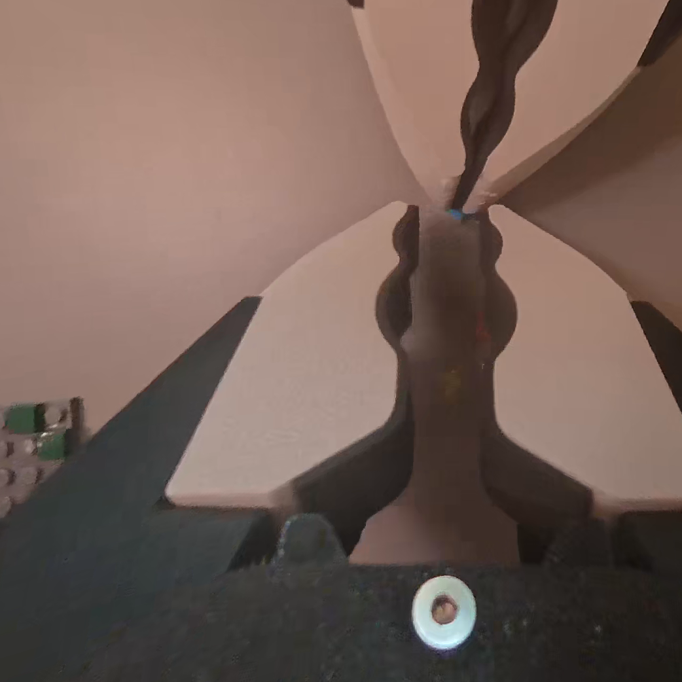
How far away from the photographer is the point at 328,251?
0.107 m

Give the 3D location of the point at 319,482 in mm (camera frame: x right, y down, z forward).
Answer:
(-2, 16, 70)

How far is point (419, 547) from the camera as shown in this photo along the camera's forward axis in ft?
0.540

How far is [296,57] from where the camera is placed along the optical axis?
0.498 feet

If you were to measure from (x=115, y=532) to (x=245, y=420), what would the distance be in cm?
1.8

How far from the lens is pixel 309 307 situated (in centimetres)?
9.5

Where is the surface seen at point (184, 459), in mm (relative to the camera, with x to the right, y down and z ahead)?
(-18, 13, 75)

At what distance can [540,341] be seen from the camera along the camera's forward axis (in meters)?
0.082

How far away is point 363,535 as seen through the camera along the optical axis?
0.544ft

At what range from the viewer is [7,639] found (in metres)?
0.063

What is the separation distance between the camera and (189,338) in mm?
172

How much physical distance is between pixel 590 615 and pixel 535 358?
3.8 cm

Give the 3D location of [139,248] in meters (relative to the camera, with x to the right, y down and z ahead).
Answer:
(-0.058, -0.030, 0.171)

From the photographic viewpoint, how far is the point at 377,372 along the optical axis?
0.082 metres
